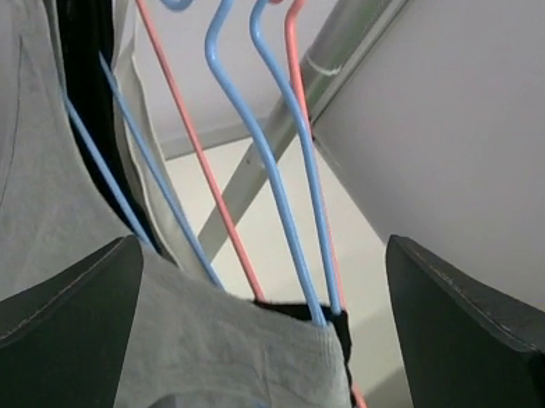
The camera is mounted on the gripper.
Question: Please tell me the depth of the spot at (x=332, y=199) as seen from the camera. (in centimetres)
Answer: About 76.0 cm.

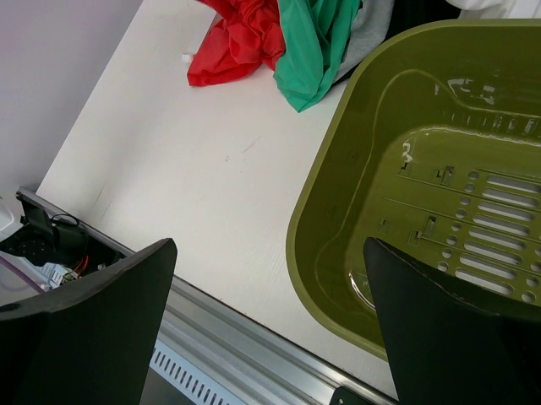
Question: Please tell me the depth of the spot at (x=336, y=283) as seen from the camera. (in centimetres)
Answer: About 33.8 cm.

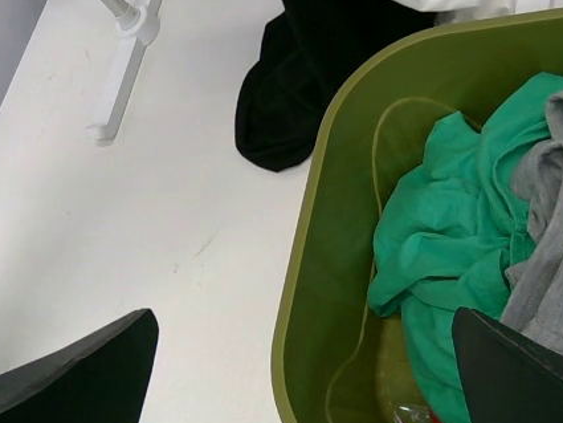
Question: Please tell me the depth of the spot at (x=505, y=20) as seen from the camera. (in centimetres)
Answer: About 30.8 cm.

